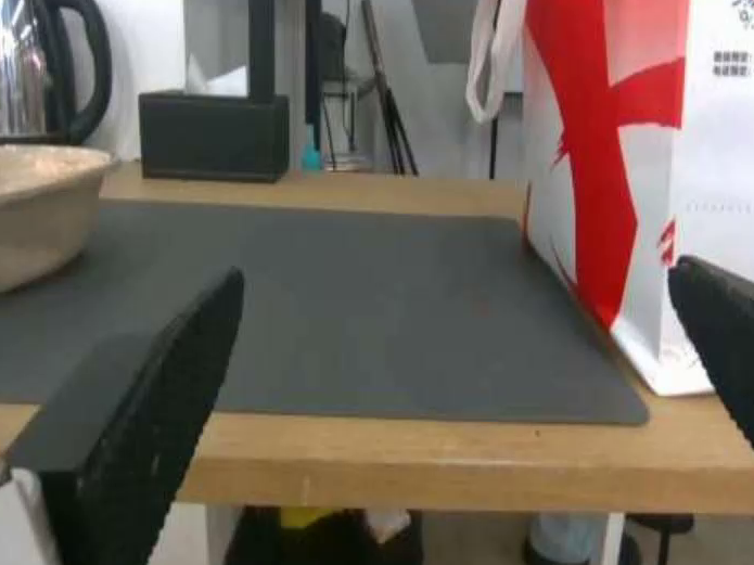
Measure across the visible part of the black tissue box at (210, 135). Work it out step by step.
Physical size: about 21.8 cm
Edge pixels: (140, 133), (289, 139)
Size in the image = sqrt((289 - 140)^2 + (139 - 133)^2) = 149 px
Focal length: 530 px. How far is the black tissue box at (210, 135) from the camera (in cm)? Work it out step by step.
Depth = focal length * physical size / size in the image = 530 * 21.8 / 149 = 77.5 cm
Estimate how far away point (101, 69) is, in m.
0.823
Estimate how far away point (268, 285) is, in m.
0.458
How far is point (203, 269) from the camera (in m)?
0.486
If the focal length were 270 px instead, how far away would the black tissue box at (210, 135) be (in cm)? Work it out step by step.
Depth = focal length * physical size / size in the image = 270 * 21.8 / 149 = 39.5 cm
